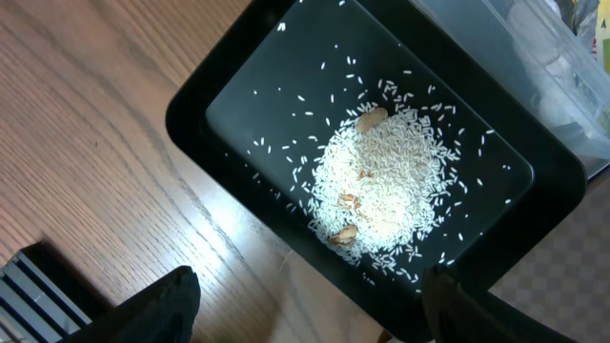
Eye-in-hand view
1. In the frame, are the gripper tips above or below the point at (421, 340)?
In the frame, the gripper tips are above the point at (421, 340).
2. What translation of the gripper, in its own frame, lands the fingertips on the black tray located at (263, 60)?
That's 36 millimeters left, 42 millimeters up and 201 millimeters forward.
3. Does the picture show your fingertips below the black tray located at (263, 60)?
Yes.
